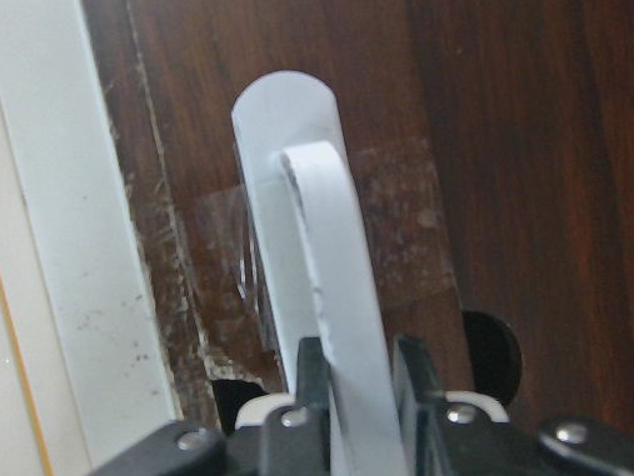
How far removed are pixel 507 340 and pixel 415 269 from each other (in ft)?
0.13

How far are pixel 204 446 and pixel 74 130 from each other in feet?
0.35

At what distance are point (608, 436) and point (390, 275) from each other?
3.56 inches

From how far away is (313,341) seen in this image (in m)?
0.15

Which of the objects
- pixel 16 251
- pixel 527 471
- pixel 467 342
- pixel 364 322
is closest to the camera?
pixel 527 471

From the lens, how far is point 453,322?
191mm

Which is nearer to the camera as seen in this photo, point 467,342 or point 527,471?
point 527,471

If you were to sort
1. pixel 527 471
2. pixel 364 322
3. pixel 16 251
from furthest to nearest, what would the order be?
pixel 16 251, pixel 364 322, pixel 527 471

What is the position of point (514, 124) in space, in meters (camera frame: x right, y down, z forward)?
(0.065, -0.037, 0.190)

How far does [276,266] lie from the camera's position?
0.547 feet

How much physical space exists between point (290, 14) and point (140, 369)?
116mm

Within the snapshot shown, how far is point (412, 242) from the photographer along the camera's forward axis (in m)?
0.19

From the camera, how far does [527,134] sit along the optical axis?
191mm

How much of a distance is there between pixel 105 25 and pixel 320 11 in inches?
2.47

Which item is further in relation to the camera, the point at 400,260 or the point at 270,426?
the point at 400,260

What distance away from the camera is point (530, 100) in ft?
0.62

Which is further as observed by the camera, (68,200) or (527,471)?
(68,200)

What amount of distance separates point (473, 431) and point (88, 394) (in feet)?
0.39

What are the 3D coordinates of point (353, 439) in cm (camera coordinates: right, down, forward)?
(0.9, 4.8, 14.2)

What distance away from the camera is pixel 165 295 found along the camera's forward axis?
0.566 feet

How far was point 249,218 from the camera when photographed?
174 mm

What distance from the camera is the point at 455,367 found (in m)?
0.19

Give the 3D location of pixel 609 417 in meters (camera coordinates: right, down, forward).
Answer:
(0.102, 0.063, 0.205)
